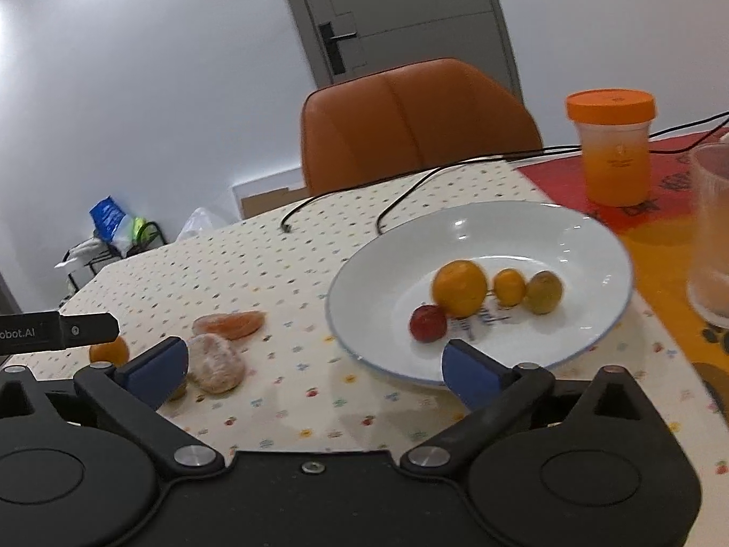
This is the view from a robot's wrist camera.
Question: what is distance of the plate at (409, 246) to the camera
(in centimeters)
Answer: 32.6 cm

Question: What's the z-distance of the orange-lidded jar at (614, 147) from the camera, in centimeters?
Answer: 29.1 cm

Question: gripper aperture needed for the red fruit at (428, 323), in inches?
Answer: 1.0 in

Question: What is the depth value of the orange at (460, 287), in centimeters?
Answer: 24.3 cm

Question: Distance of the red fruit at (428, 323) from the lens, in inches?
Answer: 9.4 in

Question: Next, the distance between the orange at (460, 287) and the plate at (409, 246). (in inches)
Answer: 3.5 in

